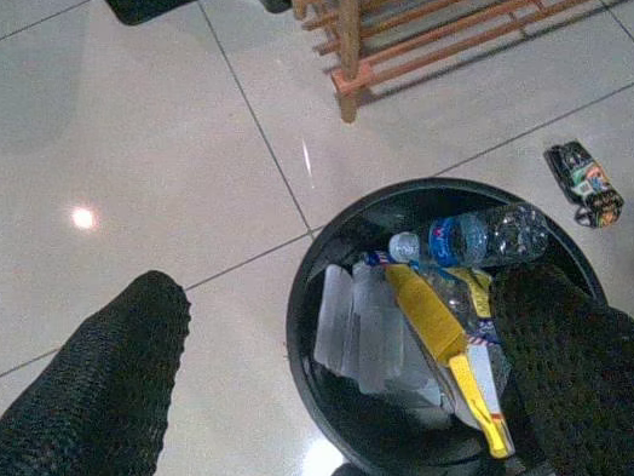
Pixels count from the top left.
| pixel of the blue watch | Not in the image. |
| yellow carton pixel | (442, 333) |
| nearest pick (the spot at (598, 103), the spot at (470, 250)) | The spot at (470, 250). |
| depth at the spot at (289, 225) | 71 cm. |
| blue label in frame | Yes. |
